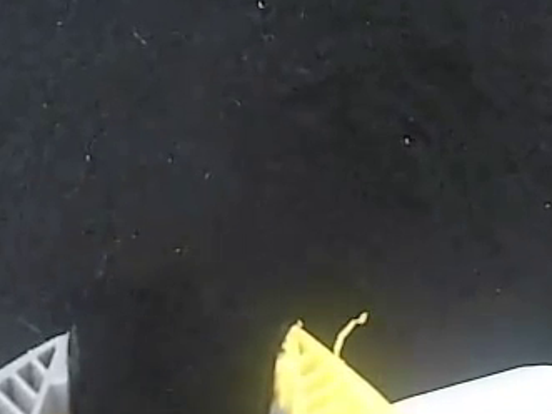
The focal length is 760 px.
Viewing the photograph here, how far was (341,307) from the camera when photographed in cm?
17.4

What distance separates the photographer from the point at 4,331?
5.95 inches

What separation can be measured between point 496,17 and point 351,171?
5.8 cm

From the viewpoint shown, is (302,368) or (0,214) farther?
(0,214)

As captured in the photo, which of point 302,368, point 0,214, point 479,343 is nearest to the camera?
point 302,368

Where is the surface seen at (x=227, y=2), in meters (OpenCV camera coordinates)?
(-0.012, -0.049, 0.186)

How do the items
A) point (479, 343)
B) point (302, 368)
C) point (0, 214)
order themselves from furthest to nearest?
1. point (479, 343)
2. point (0, 214)
3. point (302, 368)

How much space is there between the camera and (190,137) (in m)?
0.174

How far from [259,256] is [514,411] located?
0.196 feet

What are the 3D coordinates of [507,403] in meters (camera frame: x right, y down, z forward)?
(0.045, 0.039, 0.158)

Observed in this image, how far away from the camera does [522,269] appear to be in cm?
18.9

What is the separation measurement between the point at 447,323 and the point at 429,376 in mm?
13

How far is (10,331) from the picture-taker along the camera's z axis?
0.497 ft

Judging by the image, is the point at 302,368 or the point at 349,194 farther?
the point at 349,194

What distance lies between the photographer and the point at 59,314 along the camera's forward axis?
15.5 centimetres

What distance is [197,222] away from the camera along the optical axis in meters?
0.170

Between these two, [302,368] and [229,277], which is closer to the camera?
[302,368]

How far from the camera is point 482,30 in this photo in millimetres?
204

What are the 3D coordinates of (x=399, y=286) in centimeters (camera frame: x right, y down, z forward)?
(2.8, 1.8, 17.9)

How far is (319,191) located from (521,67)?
0.063m

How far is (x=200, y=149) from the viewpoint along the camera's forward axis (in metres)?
0.174

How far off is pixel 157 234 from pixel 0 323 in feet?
0.128

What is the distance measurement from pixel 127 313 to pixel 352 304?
0.167 feet
